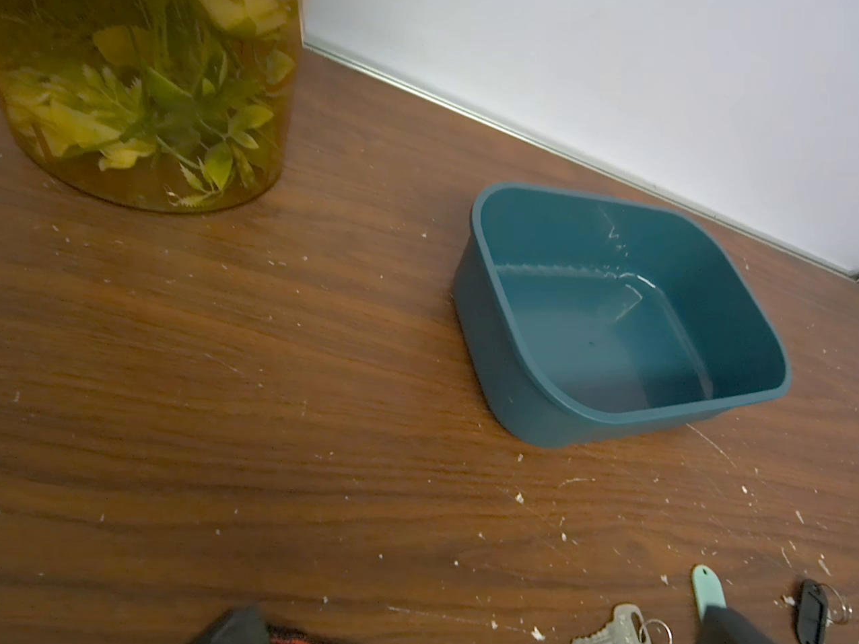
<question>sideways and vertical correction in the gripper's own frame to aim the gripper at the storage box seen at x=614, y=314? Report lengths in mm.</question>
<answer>right 123 millimeters; down 57 millimeters</answer>
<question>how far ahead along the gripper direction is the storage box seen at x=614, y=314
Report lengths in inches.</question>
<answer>around 11.8 inches</answer>
